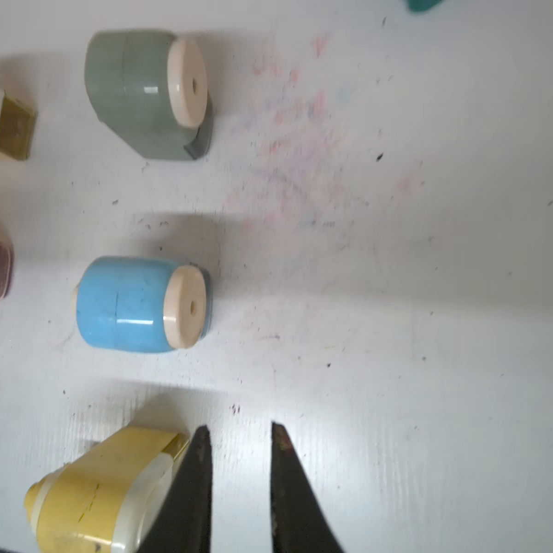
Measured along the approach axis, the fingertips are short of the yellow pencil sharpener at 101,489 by 4.5 cm.
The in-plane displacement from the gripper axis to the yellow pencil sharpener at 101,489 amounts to 7.9 cm to the left and 9.7 cm down.
